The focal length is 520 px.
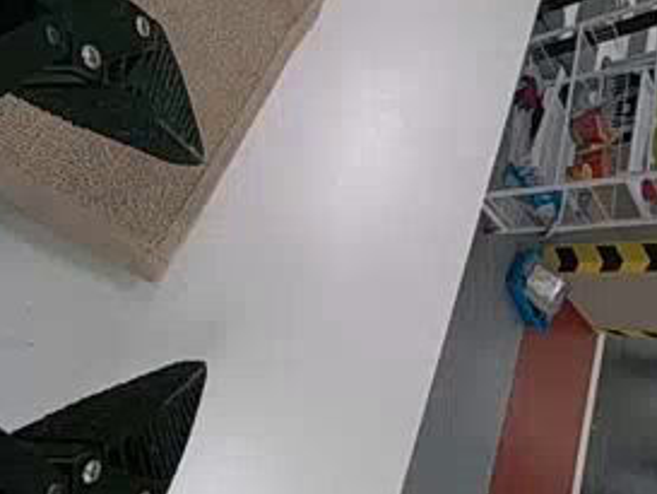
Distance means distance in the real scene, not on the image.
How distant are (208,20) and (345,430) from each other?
259 millimetres

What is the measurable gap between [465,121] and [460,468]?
1675mm

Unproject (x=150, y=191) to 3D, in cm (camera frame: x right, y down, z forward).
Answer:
(-8.5, -2.7, 26.8)

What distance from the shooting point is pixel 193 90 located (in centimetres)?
28.5

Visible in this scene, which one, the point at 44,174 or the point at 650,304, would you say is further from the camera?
the point at 650,304

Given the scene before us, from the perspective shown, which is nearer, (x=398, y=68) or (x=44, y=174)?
(x=44, y=174)

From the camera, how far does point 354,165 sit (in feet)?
1.194

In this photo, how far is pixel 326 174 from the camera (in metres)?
0.346

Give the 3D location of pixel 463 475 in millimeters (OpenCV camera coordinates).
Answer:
(490, 831, 1825)

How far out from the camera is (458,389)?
182.1 centimetres

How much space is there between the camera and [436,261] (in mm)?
420

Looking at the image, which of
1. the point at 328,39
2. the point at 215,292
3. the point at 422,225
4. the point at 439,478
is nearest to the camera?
the point at 215,292

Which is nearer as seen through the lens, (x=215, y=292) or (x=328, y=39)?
(x=215, y=292)

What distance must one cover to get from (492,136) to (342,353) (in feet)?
0.889

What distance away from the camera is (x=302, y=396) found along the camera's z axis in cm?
32.3

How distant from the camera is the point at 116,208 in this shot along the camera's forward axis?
0.257 meters

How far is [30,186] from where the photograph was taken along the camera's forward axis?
23.5 cm

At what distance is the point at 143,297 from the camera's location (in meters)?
0.264

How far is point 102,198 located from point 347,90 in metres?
0.181

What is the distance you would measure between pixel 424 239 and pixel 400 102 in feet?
0.354

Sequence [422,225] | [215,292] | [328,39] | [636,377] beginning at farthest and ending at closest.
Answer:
[636,377] → [422,225] → [328,39] → [215,292]

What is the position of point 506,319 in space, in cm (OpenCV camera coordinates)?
(73.8, 29.8, 207.8)

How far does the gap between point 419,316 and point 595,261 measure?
2.030 metres
